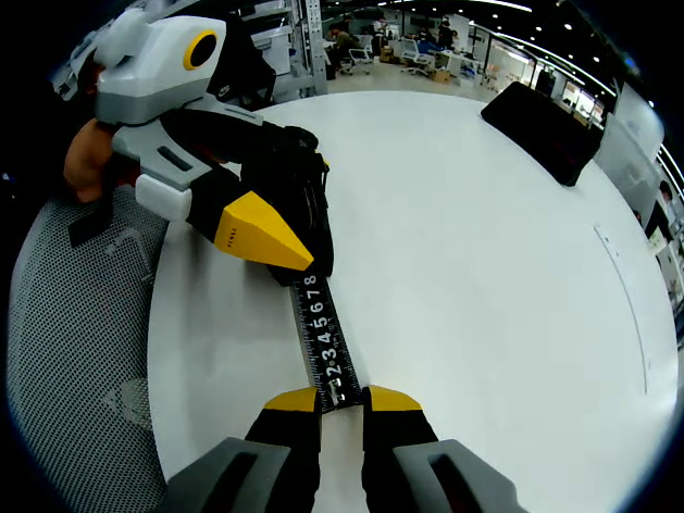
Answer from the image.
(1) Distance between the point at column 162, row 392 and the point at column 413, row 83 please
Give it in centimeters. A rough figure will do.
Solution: 370 cm
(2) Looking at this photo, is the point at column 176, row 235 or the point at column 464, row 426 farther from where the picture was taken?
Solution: The point at column 176, row 235
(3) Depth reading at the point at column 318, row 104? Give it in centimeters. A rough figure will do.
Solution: 36 cm
